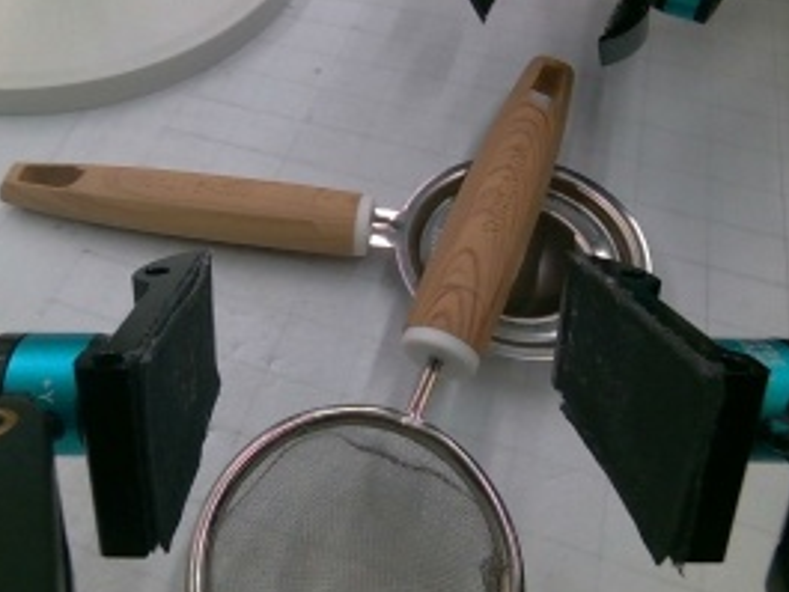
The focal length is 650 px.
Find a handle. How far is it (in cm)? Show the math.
Pixel: (269, 215)
Endpoints: (4, 182), (371, 226)
Apparent size = sqrt((371 - 4)^2 + (226 - 182)^2) = 370 px
Real size: about 12.0 cm
Distance = focal length * real size / apparent size = 650 * 12.0 / 370 = 21.1 cm
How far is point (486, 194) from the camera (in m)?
0.180
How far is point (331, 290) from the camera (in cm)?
20.0
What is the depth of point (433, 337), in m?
0.156
